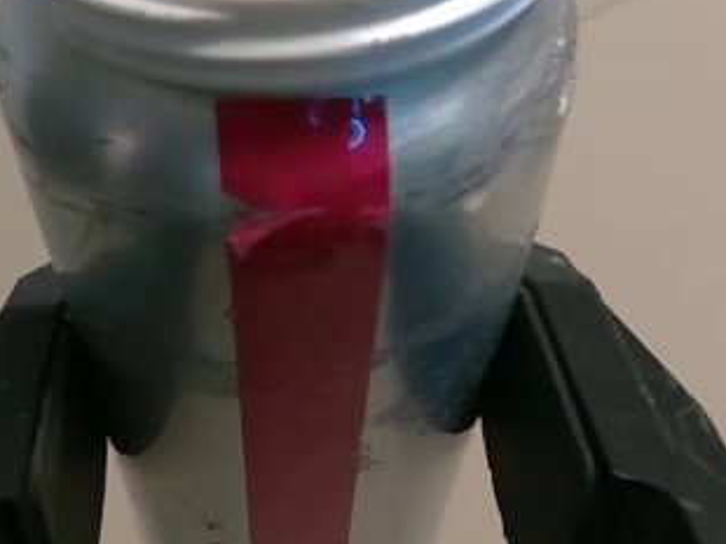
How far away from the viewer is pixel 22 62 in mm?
73

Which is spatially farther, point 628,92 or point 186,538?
point 628,92

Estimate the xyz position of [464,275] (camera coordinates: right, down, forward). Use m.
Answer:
(0.009, 0.000, 0.083)

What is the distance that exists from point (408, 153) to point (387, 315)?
0.055ft

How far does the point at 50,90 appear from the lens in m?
0.071

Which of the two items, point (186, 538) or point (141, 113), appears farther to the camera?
point (186, 538)

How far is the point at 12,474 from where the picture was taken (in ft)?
0.251

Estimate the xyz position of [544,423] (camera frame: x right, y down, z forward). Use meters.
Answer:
(0.017, 0.015, 0.093)

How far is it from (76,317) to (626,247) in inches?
12.18

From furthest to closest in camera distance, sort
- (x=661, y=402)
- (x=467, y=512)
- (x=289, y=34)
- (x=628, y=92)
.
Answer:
(x=628, y=92), (x=467, y=512), (x=661, y=402), (x=289, y=34)

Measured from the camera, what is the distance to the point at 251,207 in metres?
0.069

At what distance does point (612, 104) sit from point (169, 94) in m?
0.403

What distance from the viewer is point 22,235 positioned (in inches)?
17.70

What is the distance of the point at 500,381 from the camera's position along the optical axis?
4.17 inches

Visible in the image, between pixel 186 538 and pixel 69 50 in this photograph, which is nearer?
pixel 69 50

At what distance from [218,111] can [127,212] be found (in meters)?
0.012

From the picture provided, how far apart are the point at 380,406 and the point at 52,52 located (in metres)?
0.045

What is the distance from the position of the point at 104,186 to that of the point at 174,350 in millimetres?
18

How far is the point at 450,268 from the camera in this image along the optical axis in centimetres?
8.1

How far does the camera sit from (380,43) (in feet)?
0.210

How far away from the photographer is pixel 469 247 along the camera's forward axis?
0.263 feet

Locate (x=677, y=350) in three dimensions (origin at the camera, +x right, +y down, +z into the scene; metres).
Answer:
(0.105, 0.026, 0.331)

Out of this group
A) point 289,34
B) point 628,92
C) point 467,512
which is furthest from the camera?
point 628,92
